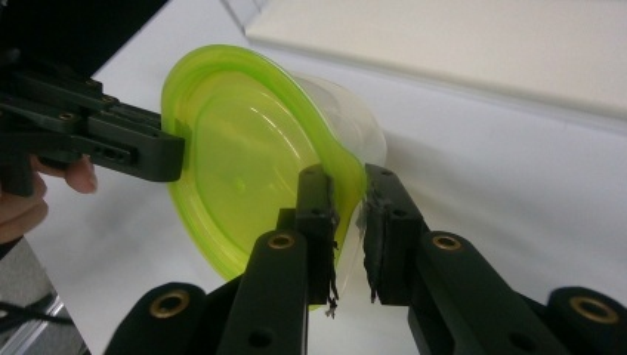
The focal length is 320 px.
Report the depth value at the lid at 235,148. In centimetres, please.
Approx. 13.3 cm.
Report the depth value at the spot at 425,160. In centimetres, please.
Approx. 19.3 cm.
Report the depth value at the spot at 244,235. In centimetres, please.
Approx. 14.6 cm.
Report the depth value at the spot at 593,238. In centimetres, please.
Approx. 14.5 cm.
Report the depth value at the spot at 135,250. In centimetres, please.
Approx. 24.2 cm.
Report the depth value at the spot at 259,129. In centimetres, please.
Approx. 12.1 cm.
